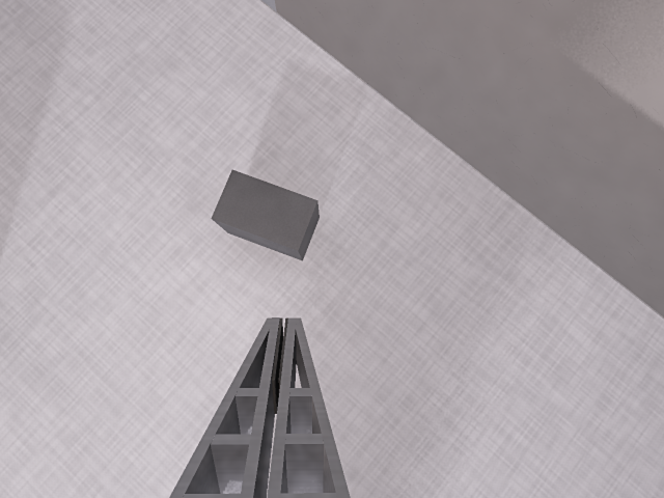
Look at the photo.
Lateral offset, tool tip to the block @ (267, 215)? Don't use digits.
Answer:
twenty-two millimetres to the left
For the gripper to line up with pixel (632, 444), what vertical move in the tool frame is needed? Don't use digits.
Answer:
one hundred fifty-nine millimetres down
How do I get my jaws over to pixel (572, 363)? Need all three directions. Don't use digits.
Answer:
one hundred seventy-one millimetres to the right, one hundred twenty-one millimetres down and one hundred two millimetres forward
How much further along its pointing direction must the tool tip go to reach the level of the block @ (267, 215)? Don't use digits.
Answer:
one hundred thirty millimetres
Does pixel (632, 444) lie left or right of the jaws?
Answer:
right
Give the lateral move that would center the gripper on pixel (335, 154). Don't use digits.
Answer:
twenty millimetres to the right
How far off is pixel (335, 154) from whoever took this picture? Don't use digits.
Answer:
two hundred ninety-eight millimetres
